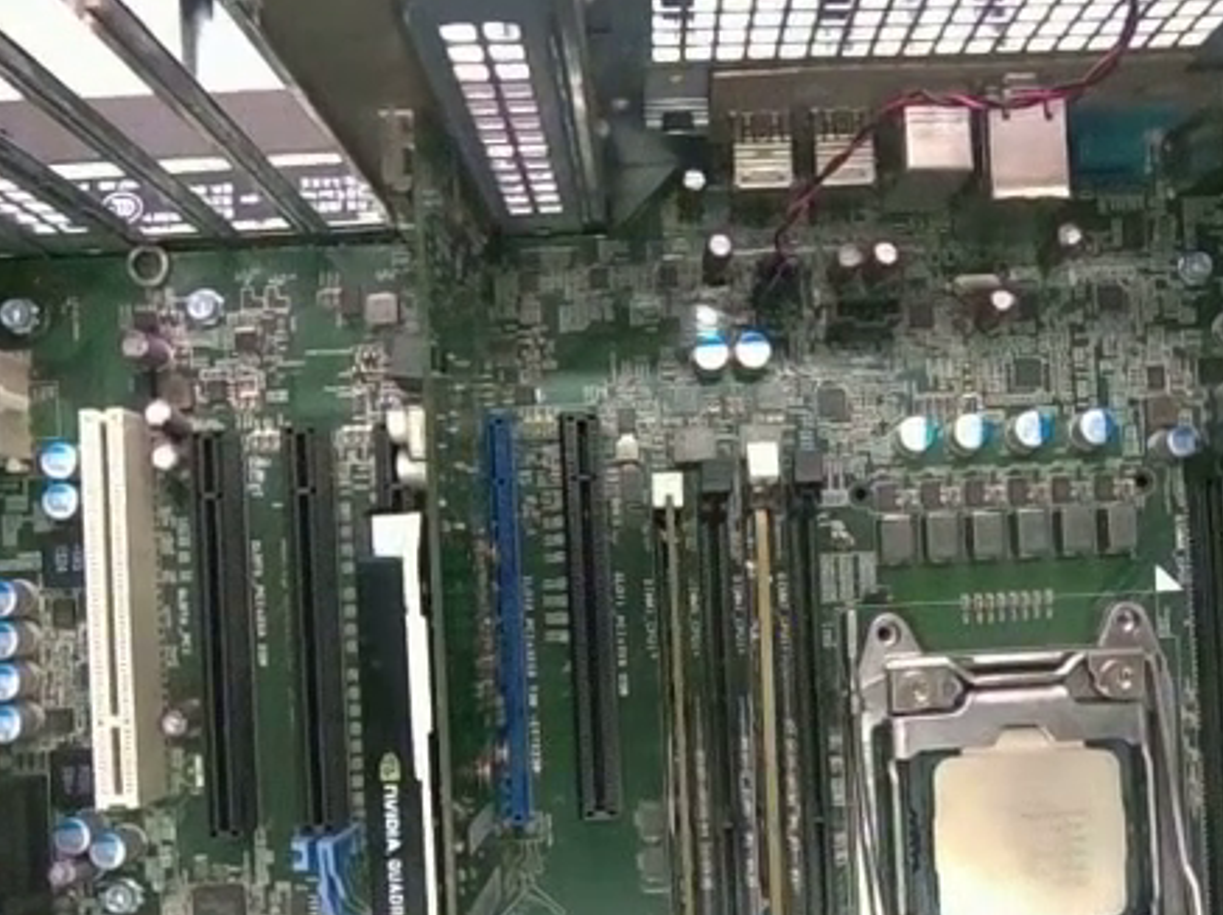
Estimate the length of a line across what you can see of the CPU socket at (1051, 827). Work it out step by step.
Actual size ≈ 7.5 cm
Opposite edges: (861, 837), (1185, 821)
Apparent size = sqrt((1185 - 861)^2 + (837 - 821)^2) = 324 px
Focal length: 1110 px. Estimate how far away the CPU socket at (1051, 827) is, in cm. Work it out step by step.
Depth = focal length * actual size / apparent size = 1110 * 7.5 / 324 = 25.7 cm
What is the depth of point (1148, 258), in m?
0.260
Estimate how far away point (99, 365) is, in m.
0.250
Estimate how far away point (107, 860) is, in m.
0.239
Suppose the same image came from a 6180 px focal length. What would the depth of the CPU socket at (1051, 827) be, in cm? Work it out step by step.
Depth = focal length * actual size / apparent size = 6180 * 7.5 / 324 = 143.1 cm
